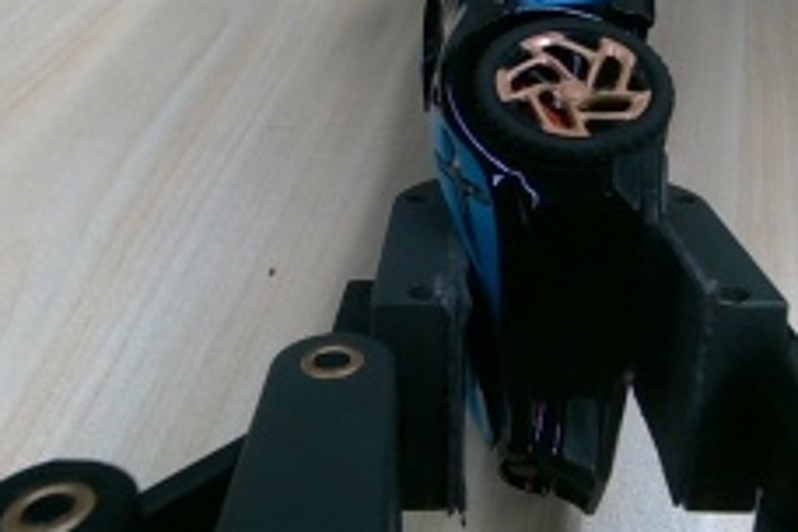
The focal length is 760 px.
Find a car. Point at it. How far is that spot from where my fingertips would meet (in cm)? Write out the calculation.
Where the fingertips would meet: at (540, 239), depth ≈ 11.4 cm
Car: at (544, 78), depth ≈ 7.1 cm
Forward = object depth − fingertip depth = 7.1 − 11.4 = -4.3 cm
Right of the fingertips ≈ -0.3 cm
Down from the fingertips ≈ -1.8 cm
Total distance = √(forward² + right² + down²) = √((-4.3)² + (-0.3)² + (-1.8)²) = 4.7 cm
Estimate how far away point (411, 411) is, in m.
0.07
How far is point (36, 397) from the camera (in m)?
0.12
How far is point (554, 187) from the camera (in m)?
0.07
